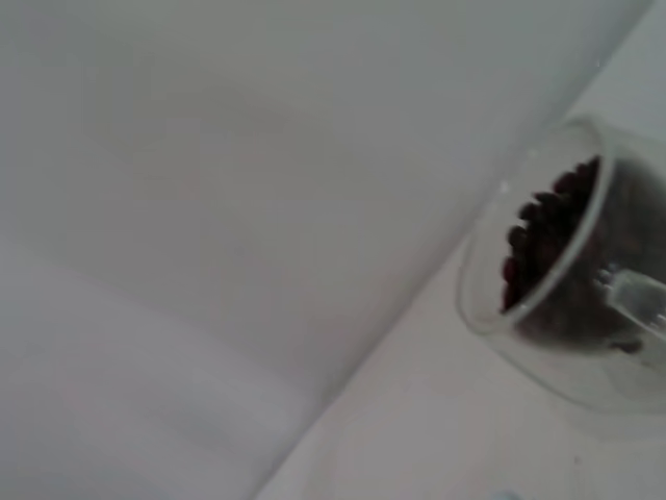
Give the depth of the beans relative to the camera. Tell me briefly.
Estimated at 0.243m.
